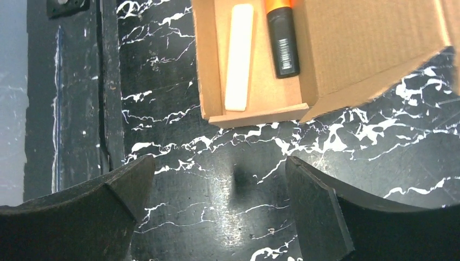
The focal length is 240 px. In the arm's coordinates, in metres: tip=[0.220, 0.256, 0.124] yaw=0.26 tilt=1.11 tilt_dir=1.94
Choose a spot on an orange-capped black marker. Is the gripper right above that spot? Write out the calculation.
Orange-capped black marker: pixel (285, 32)
Where the gripper would land: (243, 171)
Error right in the image: about 0.051 m
Error up in the image: about 0.142 m
Image right, in the arm's axes = (cos(yaw), sin(yaw)) = (cos(0.26), sin(0.26)) = (0.966, 0.257)
Image up, in the arm's axes = (-sin(yaw), cos(yaw)) = (-0.257, 0.966)
Move = error right * image right + error up * image up = 0.051 * (0.966, 0.257) + 0.142 * (-0.257, 0.966) = (0.013, 0.150) m
Target = tip + move = (0.220, 0.256) + (0.013, 0.150) = (0.233, 0.406) m
Distance to move = sqrt(0.013^2 + 0.150^2) = 0.151 m
Lined up (within 0.02 m)? 0.151 >= 0.02, so no
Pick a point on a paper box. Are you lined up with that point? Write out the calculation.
Paper box: pixel (368, 40)
Where the gripper would land: (243, 171)
Error right in the image: about 0.099 m
Error up in the image: about 0.075 m
Image right, in the arm's axes = (cos(yaw), sin(yaw)) = (cos(0.26), sin(0.26)) = (0.966, 0.257)
Image up, in the arm's axes = (-sin(yaw), cos(yaw)) = (-0.257, 0.966)
Move = error right * image right + error up * image up = 0.099 * (0.966, 0.257) + 0.075 * (-0.257, 0.966) = (0.076, 0.098) m
Target = tip + move = (0.220, 0.256) + (0.076, 0.098) = (0.296, 0.354) m
Distance to move = sqrt(0.076^2 + 0.098^2) = 0.124 m
Lined up (within 0.02 m)? 0.124 >= 0.02, so no
